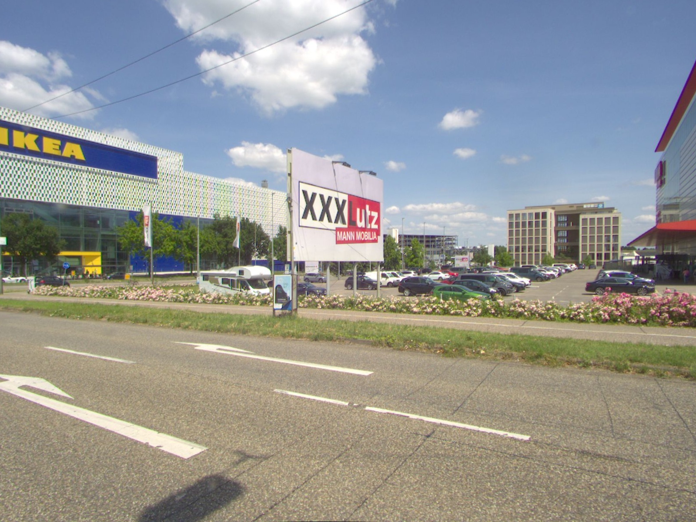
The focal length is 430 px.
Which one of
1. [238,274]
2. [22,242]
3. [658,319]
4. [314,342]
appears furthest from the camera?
[22,242]

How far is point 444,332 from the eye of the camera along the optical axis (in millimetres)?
8985

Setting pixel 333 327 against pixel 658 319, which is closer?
pixel 333 327

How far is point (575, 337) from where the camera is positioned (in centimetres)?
862

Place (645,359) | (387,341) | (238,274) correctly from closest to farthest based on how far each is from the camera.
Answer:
(645,359) < (387,341) < (238,274)

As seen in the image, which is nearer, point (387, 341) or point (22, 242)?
point (387, 341)

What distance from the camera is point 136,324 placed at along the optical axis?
12.0 m

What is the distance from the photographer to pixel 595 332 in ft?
31.9

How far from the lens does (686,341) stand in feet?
28.1

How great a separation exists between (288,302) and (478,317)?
567 cm

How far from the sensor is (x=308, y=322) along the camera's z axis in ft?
33.9

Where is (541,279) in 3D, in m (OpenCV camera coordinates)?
(27.08, 2.53, 61.73)

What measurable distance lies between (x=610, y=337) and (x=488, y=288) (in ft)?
86.1

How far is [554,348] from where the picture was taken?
7.47 meters

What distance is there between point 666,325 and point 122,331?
13.3m

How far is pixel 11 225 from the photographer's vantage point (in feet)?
213

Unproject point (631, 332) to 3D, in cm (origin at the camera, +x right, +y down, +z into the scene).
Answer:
(622, 151, 975)

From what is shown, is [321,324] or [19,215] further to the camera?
[19,215]

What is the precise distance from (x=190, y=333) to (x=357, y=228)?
466 inches

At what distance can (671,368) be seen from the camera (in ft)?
21.1

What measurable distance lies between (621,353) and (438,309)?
6488mm

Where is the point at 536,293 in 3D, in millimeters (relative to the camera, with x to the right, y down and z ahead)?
(17715, 2972, 41314)

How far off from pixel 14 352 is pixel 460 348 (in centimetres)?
825
